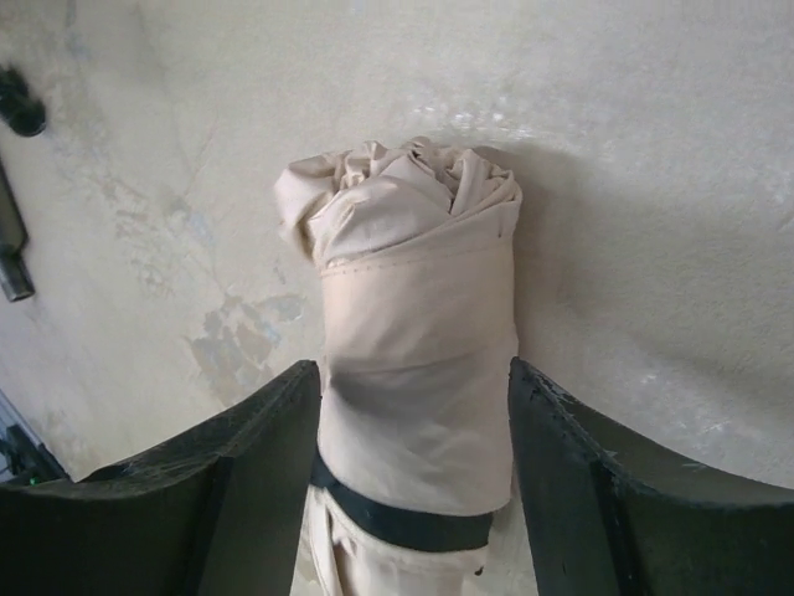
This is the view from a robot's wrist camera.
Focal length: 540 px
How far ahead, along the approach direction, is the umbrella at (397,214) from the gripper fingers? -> 1.4 in ahead.
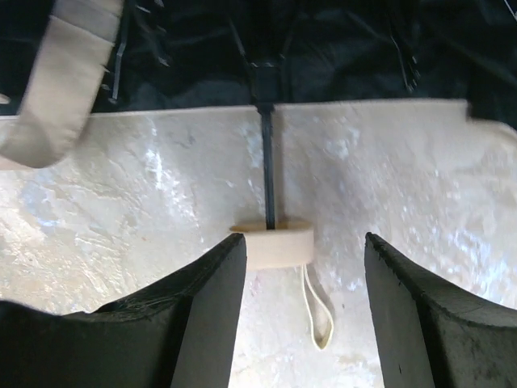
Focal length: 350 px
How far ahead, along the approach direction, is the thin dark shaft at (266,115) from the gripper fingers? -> 3.9 in ahead.
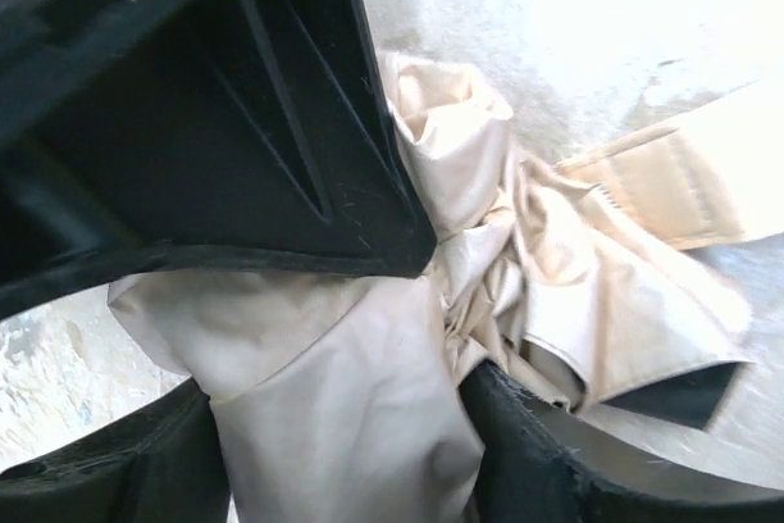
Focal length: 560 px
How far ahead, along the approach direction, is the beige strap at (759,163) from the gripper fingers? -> 1.2 in ahead.
